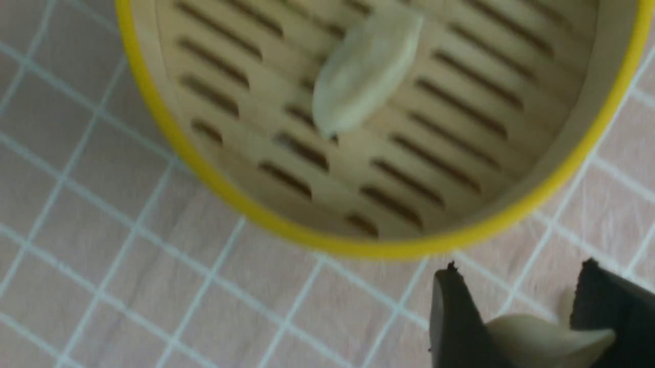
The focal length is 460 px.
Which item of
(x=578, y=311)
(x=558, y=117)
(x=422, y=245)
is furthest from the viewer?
(x=558, y=117)

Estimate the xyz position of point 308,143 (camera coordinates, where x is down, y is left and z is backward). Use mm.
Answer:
(-24, 14, -228)

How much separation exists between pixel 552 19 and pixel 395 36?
0.076 metres

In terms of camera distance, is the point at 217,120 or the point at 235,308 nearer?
the point at 217,120

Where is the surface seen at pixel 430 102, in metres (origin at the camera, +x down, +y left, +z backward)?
(-0.044, -0.046, -0.227)

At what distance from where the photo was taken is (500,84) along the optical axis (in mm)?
223

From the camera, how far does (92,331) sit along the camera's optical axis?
0.259 metres

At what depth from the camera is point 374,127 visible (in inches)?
8.94

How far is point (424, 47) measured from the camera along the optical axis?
0.225 meters

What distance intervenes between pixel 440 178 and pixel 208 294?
14.1 cm

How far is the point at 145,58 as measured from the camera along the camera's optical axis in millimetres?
202

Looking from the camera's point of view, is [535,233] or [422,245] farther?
[535,233]

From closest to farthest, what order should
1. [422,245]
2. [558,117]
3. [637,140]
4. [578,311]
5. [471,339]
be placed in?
1. [471,339]
2. [578,311]
3. [422,245]
4. [558,117]
5. [637,140]

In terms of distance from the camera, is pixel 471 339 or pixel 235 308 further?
pixel 235 308

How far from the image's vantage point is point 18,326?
260 mm

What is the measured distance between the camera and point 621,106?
25.1 cm

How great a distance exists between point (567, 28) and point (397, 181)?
10.6cm

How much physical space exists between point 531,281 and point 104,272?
23.5 cm

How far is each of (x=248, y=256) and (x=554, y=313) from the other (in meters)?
0.170

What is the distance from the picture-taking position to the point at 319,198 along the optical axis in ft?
0.752

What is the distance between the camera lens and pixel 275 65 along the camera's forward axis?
228 millimetres

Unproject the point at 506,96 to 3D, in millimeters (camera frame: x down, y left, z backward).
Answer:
(-46, -81, -223)

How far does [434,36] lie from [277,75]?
79 mm
